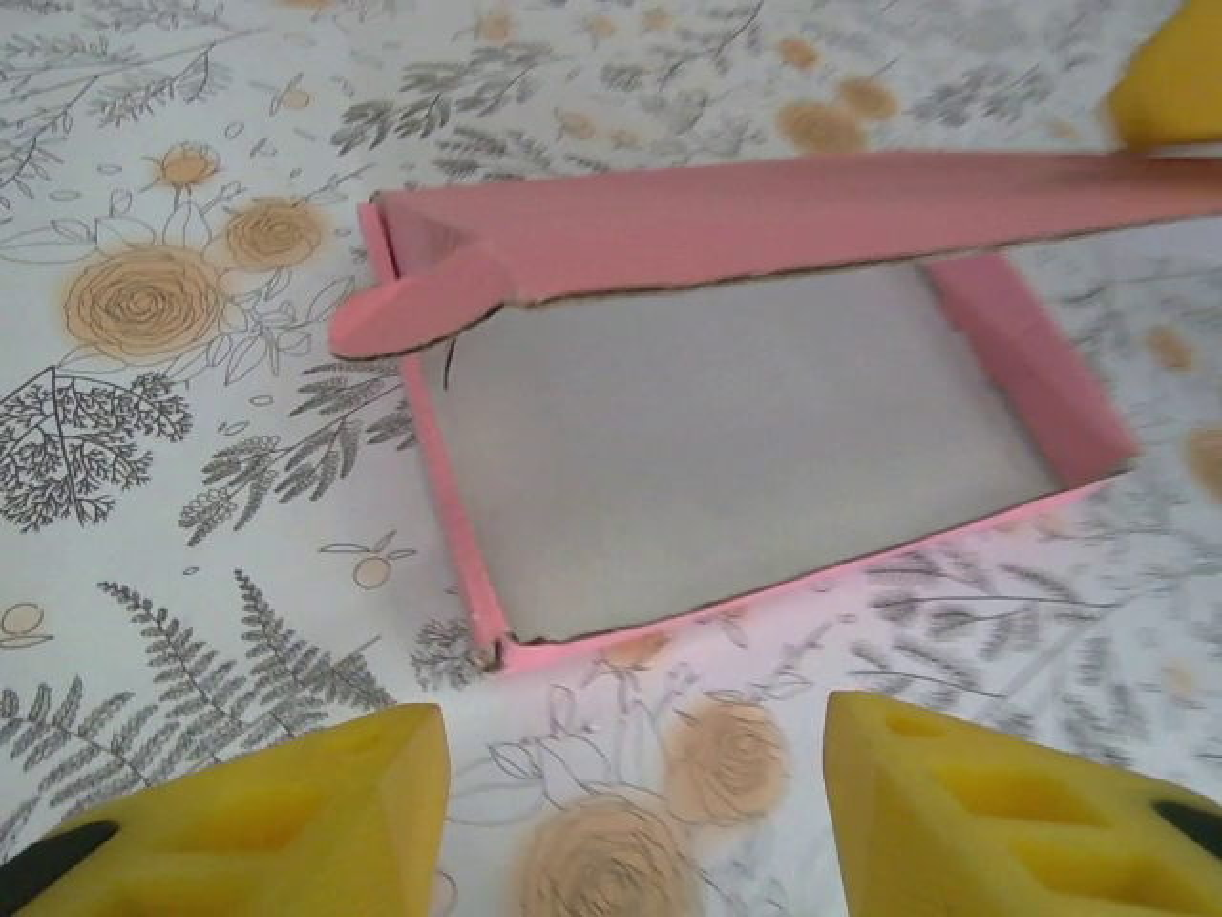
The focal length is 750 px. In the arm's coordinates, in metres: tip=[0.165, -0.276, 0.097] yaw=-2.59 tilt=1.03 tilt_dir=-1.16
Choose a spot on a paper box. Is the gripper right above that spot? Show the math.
Paper box: pixel (680, 419)
Spot straight below the gripper: (547, 813)
Gap right in the image ≈ 0.035 m
Gap up in the image ≈ 0.109 m
Image right, in the arm's axes = (cos(yaw), sin(yaw)) = (cos(-2.59), sin(-2.59)) = (-0.852, -0.524)
Image up, in the arm's axes = (-sin(yaw), cos(yaw)) = (0.524, -0.852)
Move = gap right * image right + gap up * image up = 0.035 * (-0.852, -0.524) + 0.109 * (0.524, -0.852) = (0.027, -0.111) m
Goal = tip + move = (0.165, -0.276) + (0.027, -0.111) = (0.192, -0.387) m
Length of the move = sqrt(0.027^2 + (-0.111)^2) = 0.114 m
Lined up (within 0.02 m)? 0.114 >= 0.02, so no
